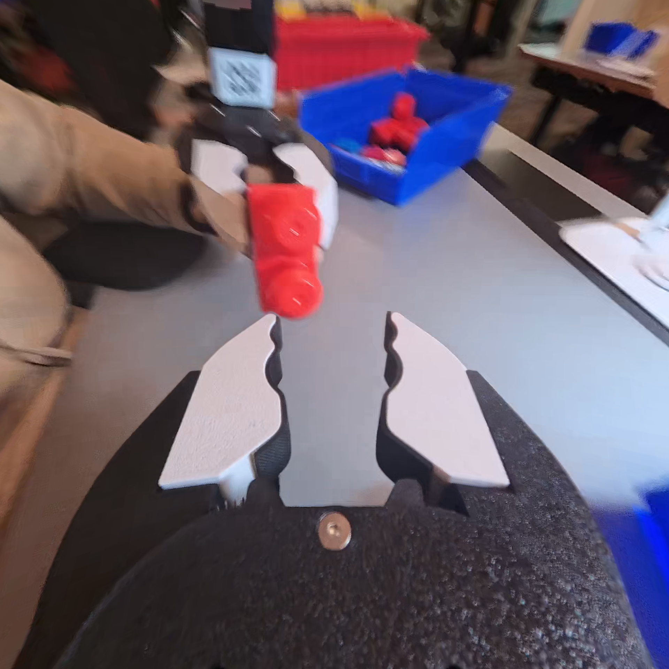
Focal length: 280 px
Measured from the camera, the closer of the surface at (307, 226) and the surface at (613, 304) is the surface at (307, 226).
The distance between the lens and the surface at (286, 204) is 0.116 metres.
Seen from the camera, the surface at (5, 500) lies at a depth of 0.191 metres.
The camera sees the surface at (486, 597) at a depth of 0.042 metres.
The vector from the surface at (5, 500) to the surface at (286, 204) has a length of 0.274 metres.
